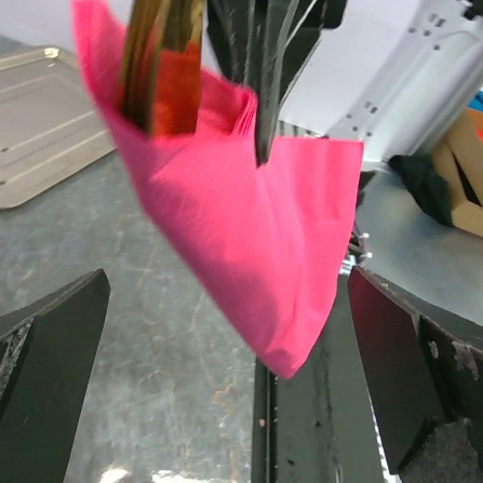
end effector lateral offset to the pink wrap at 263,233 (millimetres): right by 13
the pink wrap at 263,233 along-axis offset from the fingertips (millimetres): 19
